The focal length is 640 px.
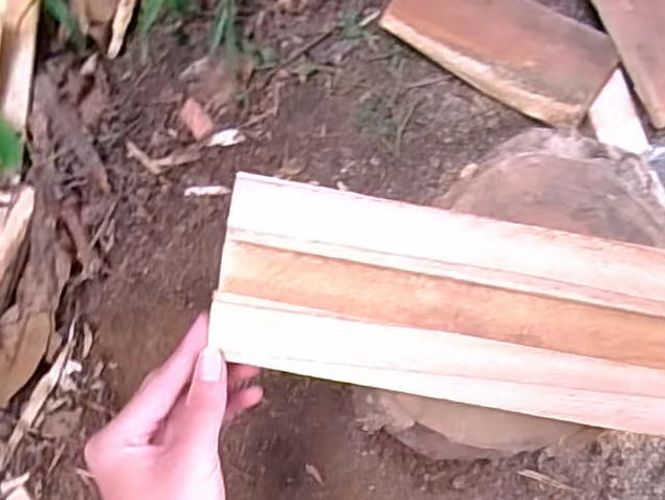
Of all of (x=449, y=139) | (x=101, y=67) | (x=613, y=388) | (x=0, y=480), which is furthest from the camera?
(x=101, y=67)

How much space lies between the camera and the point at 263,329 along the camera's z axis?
0.370 metres

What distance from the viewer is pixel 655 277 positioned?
0.351 metres

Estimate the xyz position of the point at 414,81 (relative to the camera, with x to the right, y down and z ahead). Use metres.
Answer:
(0.074, -0.138, 0.575)

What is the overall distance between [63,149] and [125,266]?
158 mm

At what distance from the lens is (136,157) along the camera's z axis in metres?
0.670

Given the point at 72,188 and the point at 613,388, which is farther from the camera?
the point at 72,188

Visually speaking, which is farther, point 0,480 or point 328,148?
point 0,480

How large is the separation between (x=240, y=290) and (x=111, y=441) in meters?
0.108

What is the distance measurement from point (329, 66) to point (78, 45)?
30.8 cm

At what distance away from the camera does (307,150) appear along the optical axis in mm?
595

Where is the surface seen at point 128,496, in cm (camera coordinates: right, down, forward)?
(-10.7, 13.2, 33.8)

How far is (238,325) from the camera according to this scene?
1.219 ft

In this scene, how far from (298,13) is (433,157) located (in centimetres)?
18.2

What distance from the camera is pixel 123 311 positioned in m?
0.619

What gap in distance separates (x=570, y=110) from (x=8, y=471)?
2.073 feet

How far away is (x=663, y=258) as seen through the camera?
353 millimetres

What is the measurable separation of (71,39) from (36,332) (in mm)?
310

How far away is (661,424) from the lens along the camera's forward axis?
0.336 meters

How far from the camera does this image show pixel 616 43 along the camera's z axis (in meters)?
0.524

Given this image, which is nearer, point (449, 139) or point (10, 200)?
point (449, 139)

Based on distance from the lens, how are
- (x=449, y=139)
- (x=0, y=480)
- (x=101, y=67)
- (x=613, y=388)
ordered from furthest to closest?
(x=101, y=67)
(x=0, y=480)
(x=449, y=139)
(x=613, y=388)

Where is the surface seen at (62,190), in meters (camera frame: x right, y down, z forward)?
(-0.263, -0.051, 0.693)
